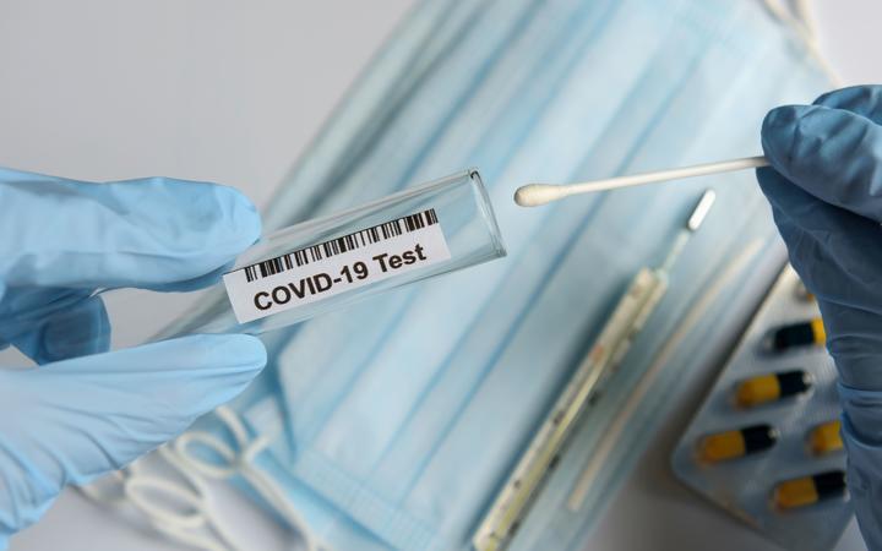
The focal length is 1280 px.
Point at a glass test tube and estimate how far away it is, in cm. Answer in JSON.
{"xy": [315, 266], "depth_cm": 25.4}
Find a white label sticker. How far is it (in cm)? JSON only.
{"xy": [336, 265], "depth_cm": 25.4}
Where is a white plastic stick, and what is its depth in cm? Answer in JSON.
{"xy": [632, 180], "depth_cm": 26.3}
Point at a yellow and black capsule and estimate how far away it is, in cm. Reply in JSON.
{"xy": [772, 387], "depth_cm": 33.1}
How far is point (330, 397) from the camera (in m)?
0.32
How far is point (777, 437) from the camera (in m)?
0.34
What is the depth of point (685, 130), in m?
0.33
